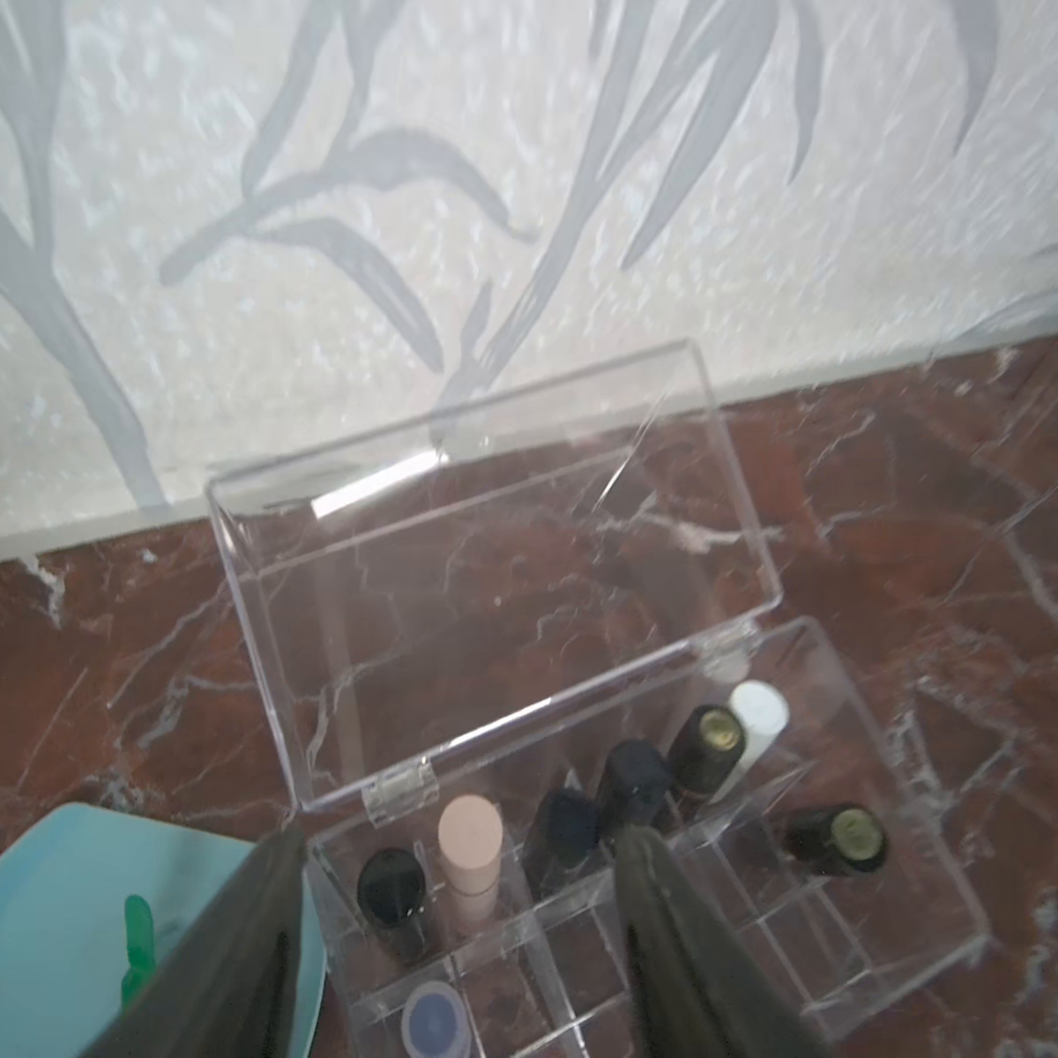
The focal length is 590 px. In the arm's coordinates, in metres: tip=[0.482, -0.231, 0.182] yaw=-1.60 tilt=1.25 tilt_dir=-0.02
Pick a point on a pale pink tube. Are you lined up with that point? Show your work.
Pale pink tube: at (469, 856)
Spot straight below the gripper: (459, 976)
Error right in the image ~ 0.002 m
Error up in the image ~ 0.024 m
Image right, in the arm's axes = (cos(yaw), sin(yaw)) = (cos(-1.60), sin(-1.60)) = (-0.029, -1.000)
Image up, in the arm's axes = (-sin(yaw), cos(yaw)) = (1.000, -0.029)
Move = error right * image right + error up * image up = 0.002 * (-0.029, -1.000) + 0.024 * (1.000, -0.029) = (0.024, -0.003) m
Target = tip + move = (0.482, -0.231) + (0.024, -0.003) = (0.506, -0.234) m
Length of the move = sqrt(0.024**2 + (-0.003)**2) = 0.024 m
Lined up (within 0.02 m)? 0.024 >= 0.02, so no
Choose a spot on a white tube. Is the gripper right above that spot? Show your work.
White tube: at (758, 722)
Spot straight below the gripper: (459, 976)
Error right in the image ~ 0.106 m
Error up in the image ~ 0.070 m
Image right, in the arm's axes = (cos(yaw), sin(yaw)) = (cos(-1.60), sin(-1.60)) = (-0.029, -1.000)
Image up, in the arm's axes = (-sin(yaw), cos(yaw)) = (1.000, -0.029)
Move = error right * image right + error up * image up = 0.106 * (-0.029, -1.000) + 0.070 * (1.000, -0.029) = (0.067, -0.108) m
Target = tip + move = (0.482, -0.231) + (0.067, -0.108) = (0.549, -0.339) m
Length of the move = sqrt(0.067**2 + (-0.108)**2) = 0.127 m
Lined up (within 0.02 m)? 0.127 >= 0.02, so no
